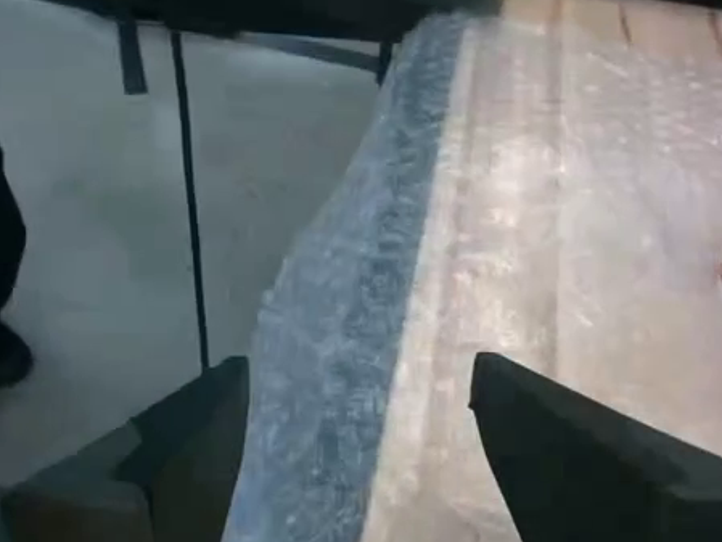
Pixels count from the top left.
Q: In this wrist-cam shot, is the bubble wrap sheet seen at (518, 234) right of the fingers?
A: Yes.
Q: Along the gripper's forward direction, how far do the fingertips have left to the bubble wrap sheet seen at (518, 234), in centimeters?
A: 10.8 centimeters.
